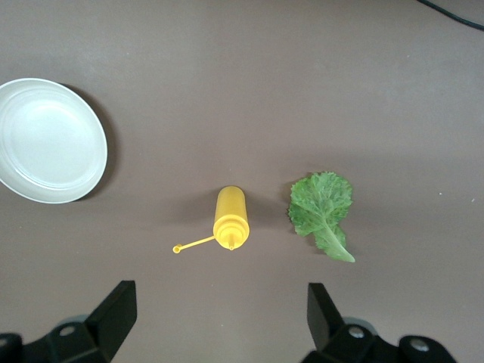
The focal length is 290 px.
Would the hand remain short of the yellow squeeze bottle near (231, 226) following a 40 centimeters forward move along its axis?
No
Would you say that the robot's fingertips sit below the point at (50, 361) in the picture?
No
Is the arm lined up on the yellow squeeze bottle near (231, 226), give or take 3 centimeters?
Yes
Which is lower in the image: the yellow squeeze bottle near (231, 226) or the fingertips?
The fingertips
